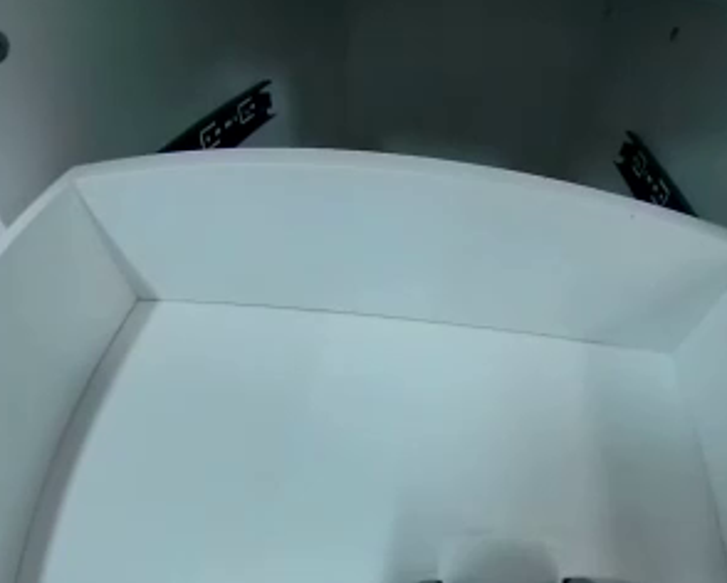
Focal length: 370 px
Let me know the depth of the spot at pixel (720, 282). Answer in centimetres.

12

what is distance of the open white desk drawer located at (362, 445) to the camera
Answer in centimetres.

14

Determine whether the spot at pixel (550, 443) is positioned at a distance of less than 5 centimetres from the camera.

No.

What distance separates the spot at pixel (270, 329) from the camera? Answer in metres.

0.19

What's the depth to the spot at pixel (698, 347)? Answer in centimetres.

13

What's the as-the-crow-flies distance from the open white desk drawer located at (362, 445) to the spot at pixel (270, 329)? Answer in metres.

0.08

